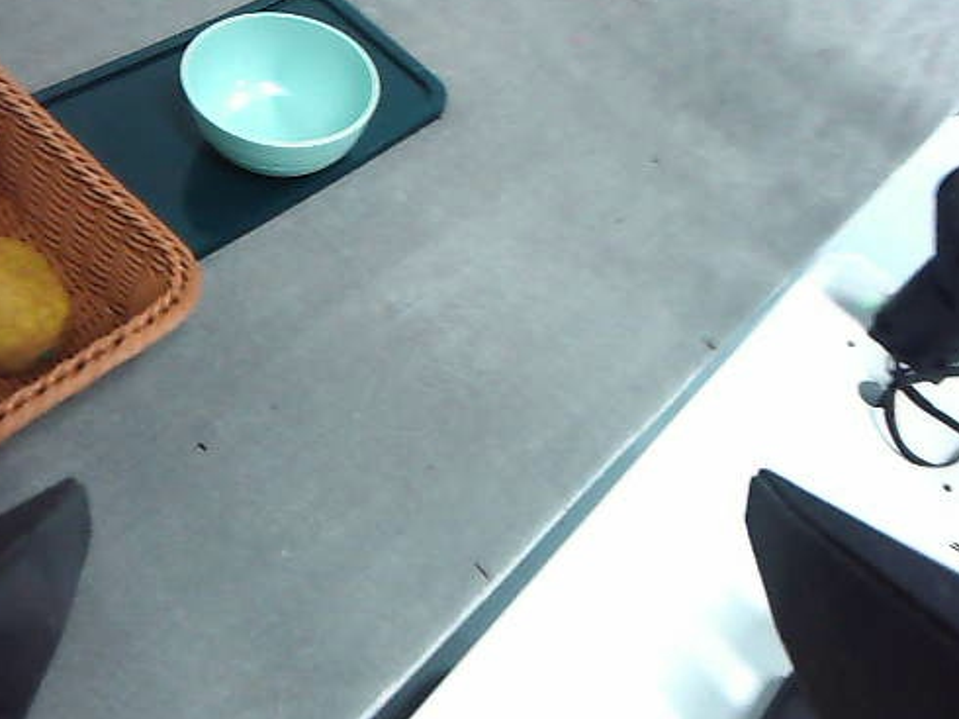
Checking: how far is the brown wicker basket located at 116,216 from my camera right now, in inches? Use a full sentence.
Measured from the camera, the brown wicker basket located at 116,216 is 18.2 inches away.

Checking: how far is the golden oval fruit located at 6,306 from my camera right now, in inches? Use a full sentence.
Measured from the camera, the golden oval fruit located at 6,306 is 16.8 inches away.

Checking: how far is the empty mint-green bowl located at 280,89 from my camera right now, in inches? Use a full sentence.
Measured from the camera, the empty mint-green bowl located at 280,89 is 24.0 inches away.

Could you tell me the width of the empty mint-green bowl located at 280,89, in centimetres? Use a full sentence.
The real-world width of the empty mint-green bowl located at 280,89 is close to 12.5 centimetres.

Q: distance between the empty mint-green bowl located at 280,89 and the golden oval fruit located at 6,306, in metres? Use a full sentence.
The distance from the empty mint-green bowl located at 280,89 to the golden oval fruit located at 6,306 is 0.255 metres.

